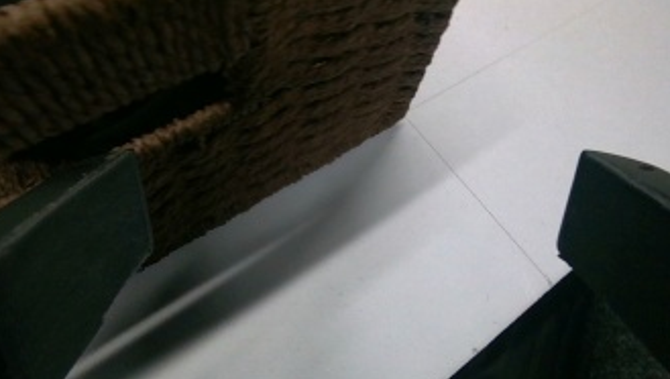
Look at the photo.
Q: Which is nearer to us in this shot, the spot at pixel 37,286 or the spot at pixel 420,318?
A: the spot at pixel 37,286
Q: Please determine how far apart the spot at pixel 37,286 and the spot at pixel 465,7 are.
A: roughly 0.276 m
Q: Say the depth of the spot at pixel 465,7.
A: roughly 0.275 m
Q: What distance separates the spot at pixel 300,115 from the camera?
A: roughly 0.153 m
